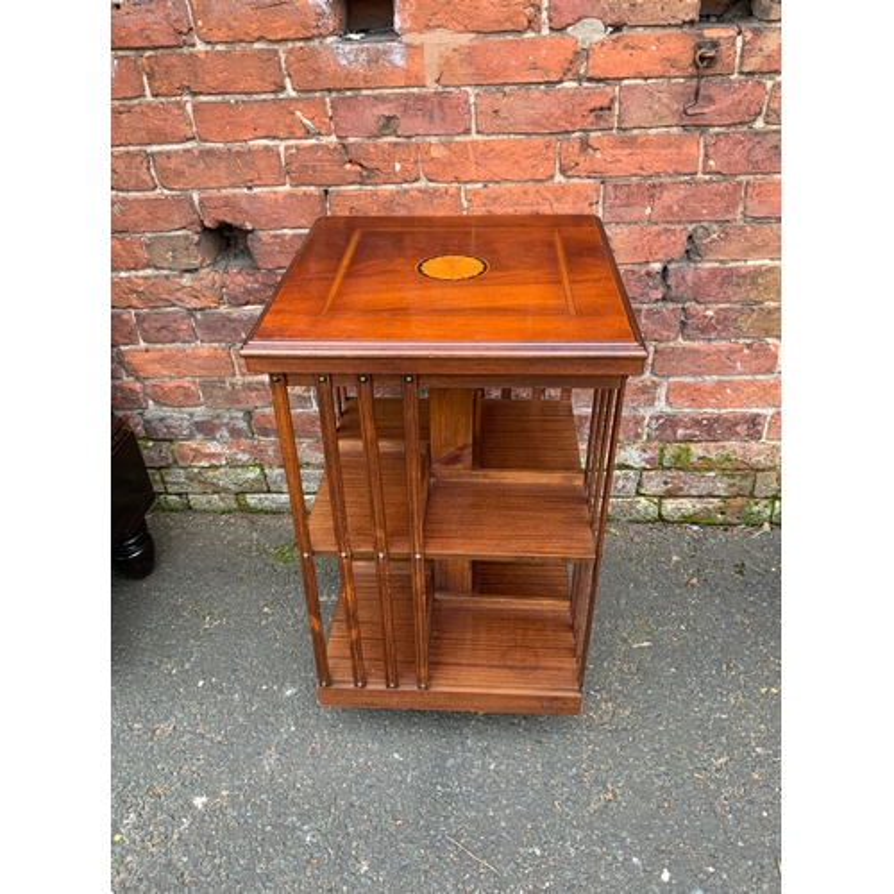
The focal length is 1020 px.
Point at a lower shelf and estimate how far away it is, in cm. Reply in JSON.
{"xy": [460, 653], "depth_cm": 158.9}
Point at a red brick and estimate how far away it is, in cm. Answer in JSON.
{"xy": [682, 93], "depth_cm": 157.6}
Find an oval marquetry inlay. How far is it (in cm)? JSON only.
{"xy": [453, 267], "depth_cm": 138.7}
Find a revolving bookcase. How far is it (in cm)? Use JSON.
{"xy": [453, 451], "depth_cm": 148.9}
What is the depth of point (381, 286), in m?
1.345
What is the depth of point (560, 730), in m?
1.620
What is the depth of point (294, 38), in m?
1.563
